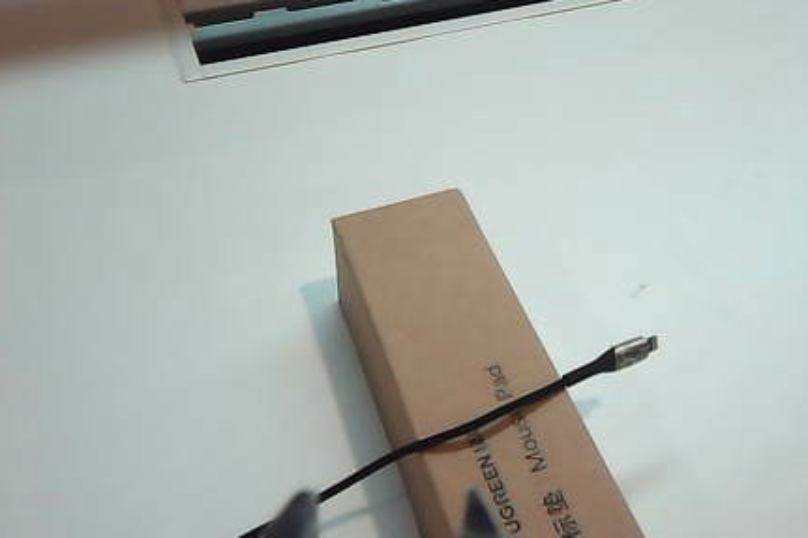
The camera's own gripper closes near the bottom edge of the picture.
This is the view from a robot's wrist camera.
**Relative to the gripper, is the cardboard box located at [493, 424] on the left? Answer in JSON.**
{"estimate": false}

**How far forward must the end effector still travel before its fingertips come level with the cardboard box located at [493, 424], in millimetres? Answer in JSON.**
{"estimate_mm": 180}

